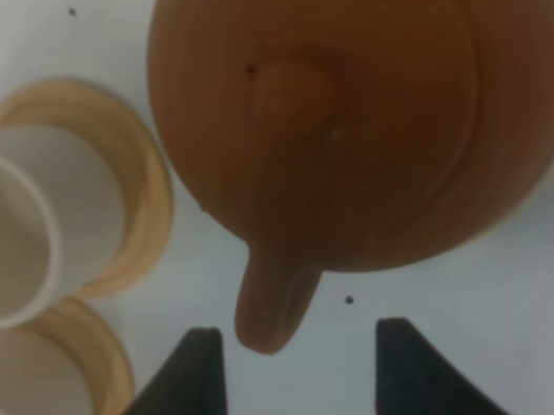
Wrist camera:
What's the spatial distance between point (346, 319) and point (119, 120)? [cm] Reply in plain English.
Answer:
Around 9.1 cm, point to point.
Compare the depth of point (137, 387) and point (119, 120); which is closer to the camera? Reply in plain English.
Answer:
Going with point (119, 120).
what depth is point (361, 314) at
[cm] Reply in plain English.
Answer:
18.9 cm from the camera.
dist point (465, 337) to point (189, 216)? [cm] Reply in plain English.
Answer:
That's roughly 8.8 cm.
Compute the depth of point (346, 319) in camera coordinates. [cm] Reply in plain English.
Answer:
Its depth is about 19.1 cm.
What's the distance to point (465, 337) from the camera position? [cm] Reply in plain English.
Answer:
Around 18.1 cm.
